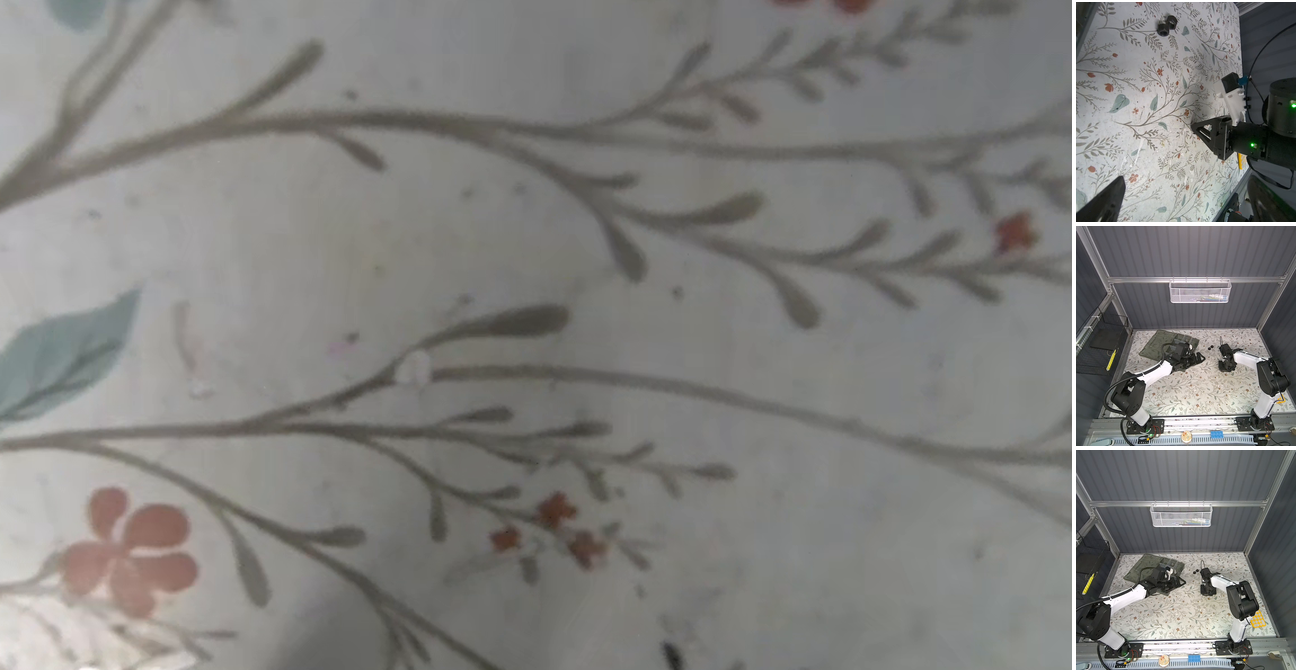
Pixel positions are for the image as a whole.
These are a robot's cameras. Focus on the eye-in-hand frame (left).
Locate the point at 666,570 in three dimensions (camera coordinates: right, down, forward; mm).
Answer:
(14, 25, 91)

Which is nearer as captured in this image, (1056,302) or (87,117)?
(87,117)

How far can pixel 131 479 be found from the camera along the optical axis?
75 millimetres

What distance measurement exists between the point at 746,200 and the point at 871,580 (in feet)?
0.142

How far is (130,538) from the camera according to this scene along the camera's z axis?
0.252 feet

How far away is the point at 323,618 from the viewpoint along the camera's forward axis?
84mm

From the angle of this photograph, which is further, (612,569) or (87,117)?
(612,569)

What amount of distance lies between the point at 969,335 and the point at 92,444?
3.63 inches

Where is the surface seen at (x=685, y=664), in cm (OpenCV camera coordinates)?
(1.7, 3.7, 9.4)

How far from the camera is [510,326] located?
0.267 feet

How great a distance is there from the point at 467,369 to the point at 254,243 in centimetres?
2.5

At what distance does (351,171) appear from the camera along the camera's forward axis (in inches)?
2.95

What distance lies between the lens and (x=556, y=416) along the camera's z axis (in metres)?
0.084

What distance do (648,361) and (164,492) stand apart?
0.177 ft

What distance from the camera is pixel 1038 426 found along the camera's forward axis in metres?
0.096

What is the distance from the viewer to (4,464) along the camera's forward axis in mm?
72
